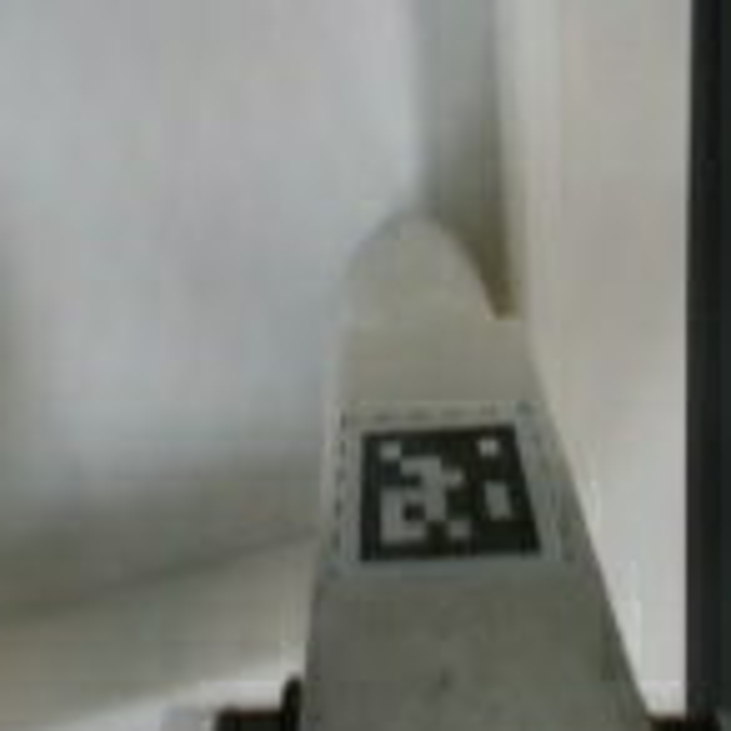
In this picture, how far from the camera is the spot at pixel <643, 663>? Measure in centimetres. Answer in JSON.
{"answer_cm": 15.0}
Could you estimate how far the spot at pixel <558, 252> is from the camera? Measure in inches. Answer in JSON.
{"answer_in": 5.2}
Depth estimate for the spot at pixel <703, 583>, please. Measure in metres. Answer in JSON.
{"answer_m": 0.178}
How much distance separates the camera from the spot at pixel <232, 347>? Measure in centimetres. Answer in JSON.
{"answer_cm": 16.1}
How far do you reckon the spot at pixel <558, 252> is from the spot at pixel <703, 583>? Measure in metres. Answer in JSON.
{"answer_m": 0.074}
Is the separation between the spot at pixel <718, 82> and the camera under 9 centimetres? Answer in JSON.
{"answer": false}
